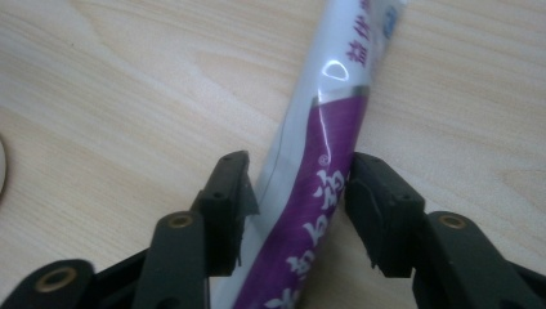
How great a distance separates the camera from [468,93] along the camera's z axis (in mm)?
117

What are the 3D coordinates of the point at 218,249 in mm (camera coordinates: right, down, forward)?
(-14, 25, 73)

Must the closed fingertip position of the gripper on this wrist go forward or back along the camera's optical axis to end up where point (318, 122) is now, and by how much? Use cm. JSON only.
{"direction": "back", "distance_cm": 2.5}

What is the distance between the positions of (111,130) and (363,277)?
0.134m

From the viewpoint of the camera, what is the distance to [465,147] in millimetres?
113

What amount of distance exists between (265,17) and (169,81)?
0.188 ft

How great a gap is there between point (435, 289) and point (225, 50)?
12.6 centimetres

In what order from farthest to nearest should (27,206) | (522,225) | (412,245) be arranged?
(27,206) → (522,225) → (412,245)

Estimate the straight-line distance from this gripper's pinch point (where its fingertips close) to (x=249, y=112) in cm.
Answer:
3.8

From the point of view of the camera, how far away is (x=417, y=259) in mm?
69

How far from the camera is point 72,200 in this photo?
134 millimetres

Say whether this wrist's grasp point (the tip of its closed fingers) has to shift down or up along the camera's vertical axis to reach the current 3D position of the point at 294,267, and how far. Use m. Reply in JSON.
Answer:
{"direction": "down", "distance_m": 0.024}

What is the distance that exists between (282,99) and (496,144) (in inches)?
3.54

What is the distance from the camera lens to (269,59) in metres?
0.133

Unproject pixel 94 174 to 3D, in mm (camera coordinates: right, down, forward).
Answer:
(-86, 9, 135)

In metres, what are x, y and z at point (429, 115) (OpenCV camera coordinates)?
(0.067, -0.017, 0.118)

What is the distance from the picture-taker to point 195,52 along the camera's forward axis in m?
0.139

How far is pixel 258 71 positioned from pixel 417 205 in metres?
0.093

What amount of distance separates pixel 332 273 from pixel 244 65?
101 mm

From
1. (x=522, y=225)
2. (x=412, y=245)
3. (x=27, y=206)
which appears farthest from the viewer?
(x=27, y=206)

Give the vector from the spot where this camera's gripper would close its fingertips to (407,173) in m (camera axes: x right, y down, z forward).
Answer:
(0.047, -0.001, 0.002)

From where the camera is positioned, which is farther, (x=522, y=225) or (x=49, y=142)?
(x=49, y=142)

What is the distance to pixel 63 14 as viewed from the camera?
15.5 centimetres

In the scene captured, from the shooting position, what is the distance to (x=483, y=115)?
11.5 centimetres

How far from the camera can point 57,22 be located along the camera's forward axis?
15.4cm

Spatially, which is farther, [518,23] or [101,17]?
[101,17]
